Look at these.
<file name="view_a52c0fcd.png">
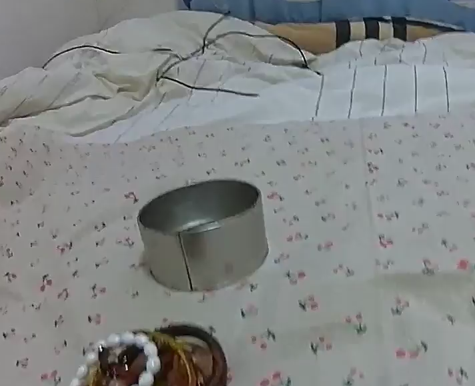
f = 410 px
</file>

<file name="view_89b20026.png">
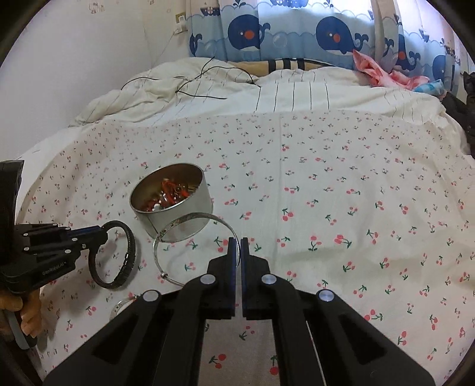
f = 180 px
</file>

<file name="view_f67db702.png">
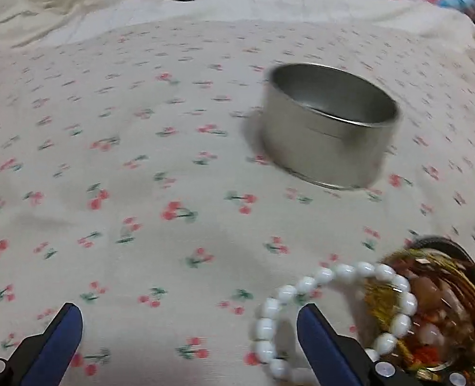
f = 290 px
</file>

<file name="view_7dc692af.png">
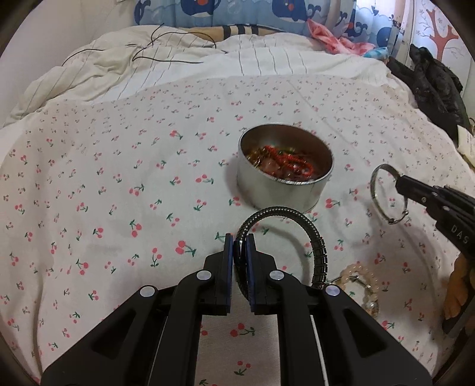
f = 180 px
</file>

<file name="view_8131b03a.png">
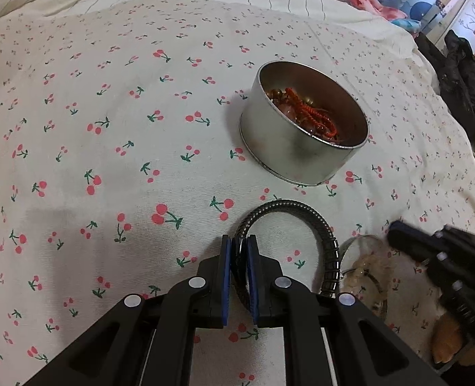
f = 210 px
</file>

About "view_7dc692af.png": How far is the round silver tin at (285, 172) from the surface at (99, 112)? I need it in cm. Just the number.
43.9
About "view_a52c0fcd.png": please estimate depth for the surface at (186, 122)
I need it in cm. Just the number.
72.3
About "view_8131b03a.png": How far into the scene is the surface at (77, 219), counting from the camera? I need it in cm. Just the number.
10.7
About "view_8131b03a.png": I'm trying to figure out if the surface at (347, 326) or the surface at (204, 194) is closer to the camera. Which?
surface at (347, 326)
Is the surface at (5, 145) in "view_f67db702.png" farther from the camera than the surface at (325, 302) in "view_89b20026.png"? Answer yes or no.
yes
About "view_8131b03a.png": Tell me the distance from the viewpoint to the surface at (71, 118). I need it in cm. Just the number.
12.0
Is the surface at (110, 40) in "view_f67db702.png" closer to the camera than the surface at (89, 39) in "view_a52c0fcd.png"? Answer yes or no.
yes
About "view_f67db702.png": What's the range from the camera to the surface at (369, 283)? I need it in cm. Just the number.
13.0
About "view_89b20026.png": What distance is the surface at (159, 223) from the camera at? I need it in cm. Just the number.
18.3
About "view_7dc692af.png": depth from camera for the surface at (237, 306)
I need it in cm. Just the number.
12.6
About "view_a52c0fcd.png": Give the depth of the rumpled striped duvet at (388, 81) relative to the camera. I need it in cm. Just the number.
69.1
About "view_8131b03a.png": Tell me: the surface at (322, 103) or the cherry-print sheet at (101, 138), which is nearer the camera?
cherry-print sheet at (101, 138)
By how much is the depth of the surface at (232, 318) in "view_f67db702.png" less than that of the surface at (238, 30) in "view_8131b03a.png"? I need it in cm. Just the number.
10.1
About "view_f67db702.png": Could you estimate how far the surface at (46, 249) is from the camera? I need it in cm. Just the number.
14.3
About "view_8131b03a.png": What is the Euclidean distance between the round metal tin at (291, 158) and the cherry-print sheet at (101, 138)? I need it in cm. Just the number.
13.7
